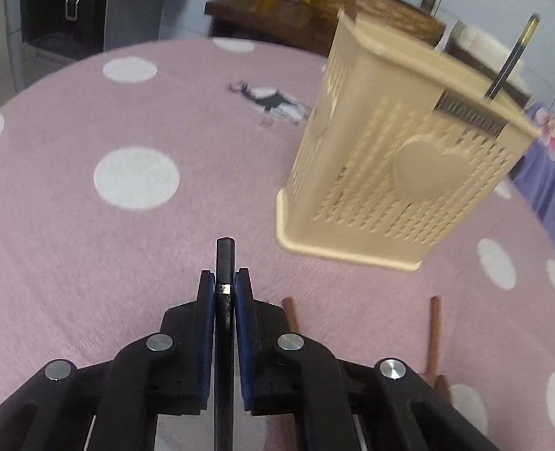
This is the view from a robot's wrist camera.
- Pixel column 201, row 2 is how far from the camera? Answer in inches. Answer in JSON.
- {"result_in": 28.0}
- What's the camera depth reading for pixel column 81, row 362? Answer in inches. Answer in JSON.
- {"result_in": 5.7}
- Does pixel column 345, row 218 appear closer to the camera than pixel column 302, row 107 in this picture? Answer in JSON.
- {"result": true}
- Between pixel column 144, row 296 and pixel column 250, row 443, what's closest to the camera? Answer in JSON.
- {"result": "pixel column 250, row 443"}
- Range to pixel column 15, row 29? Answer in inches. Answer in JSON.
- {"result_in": 22.3}
